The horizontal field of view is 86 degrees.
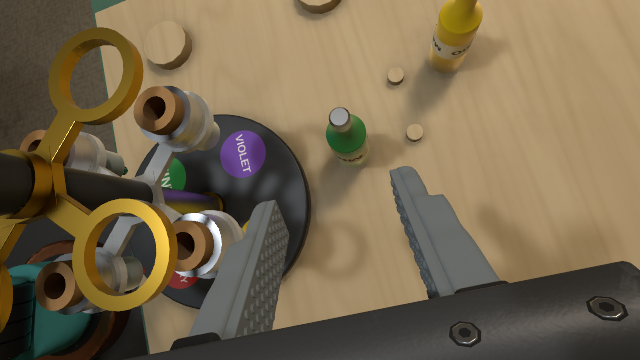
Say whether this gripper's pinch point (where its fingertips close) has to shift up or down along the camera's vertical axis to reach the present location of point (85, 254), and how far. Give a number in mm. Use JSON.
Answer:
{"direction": "down", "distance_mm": 23}

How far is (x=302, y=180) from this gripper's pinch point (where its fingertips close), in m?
0.176

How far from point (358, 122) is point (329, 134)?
0.079 feet

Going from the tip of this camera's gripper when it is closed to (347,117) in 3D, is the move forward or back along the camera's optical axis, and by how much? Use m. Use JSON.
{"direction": "forward", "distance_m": 0.075}

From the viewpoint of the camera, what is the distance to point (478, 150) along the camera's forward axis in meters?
0.314

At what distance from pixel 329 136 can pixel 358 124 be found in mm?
24

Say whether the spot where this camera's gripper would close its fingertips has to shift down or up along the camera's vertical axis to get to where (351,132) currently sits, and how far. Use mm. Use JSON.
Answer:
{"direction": "up", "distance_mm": 45}

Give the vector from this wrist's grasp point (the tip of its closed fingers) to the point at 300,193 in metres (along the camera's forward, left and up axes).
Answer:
(0.173, 0.026, -0.002)

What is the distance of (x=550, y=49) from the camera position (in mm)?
315

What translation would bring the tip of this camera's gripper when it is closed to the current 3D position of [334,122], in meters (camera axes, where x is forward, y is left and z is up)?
(0.076, -0.002, 0.049)

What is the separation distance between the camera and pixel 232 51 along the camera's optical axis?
0.376m

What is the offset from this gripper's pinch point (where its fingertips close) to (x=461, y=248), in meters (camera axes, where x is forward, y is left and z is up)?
(-0.063, -0.029, -0.007)

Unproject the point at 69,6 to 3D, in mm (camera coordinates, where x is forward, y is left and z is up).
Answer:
(1445, 1062, 735)

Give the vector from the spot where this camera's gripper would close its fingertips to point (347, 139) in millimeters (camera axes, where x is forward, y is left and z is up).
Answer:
(103, -13, 41)

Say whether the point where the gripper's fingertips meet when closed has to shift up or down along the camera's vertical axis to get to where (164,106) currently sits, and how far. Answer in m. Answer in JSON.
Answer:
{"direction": "up", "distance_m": 0.060}

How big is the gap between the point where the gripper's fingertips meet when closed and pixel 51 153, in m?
0.138

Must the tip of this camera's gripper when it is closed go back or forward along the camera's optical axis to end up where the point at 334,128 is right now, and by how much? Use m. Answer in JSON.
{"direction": "forward", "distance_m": 0.081}

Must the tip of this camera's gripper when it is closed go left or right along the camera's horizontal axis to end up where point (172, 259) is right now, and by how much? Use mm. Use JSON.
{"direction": "left", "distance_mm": 71}

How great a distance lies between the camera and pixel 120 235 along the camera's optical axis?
235 mm

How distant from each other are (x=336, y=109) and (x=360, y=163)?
9.9 cm
